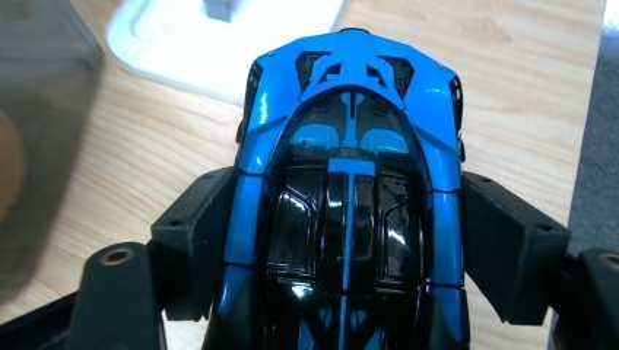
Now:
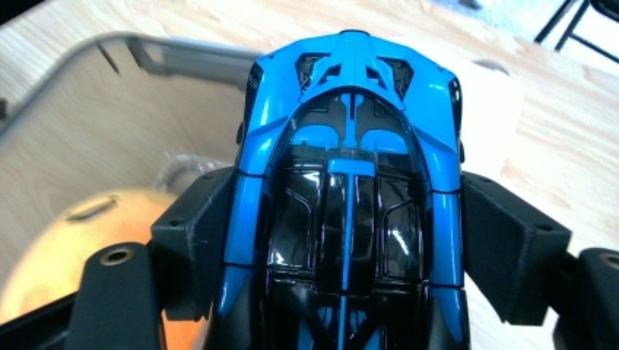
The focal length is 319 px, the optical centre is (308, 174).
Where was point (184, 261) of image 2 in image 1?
on the gripper
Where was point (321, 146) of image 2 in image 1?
moved
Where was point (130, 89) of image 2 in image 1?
out of view
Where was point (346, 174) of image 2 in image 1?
moved
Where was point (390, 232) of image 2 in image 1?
moved
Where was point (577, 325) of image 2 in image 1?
on the gripper
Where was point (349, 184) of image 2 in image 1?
moved
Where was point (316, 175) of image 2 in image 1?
moved
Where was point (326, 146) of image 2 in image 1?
moved
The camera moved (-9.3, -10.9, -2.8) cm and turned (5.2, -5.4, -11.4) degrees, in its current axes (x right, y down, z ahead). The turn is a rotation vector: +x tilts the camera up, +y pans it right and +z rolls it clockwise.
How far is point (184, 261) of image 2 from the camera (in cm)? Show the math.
Match in image 1: it moves with the camera, so can't triangulate
Estimated depth ≈ 6.5 cm
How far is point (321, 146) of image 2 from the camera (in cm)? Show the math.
Match in image 1: it moved, so can't triangulate
Estimated depth ≈ 8.7 cm
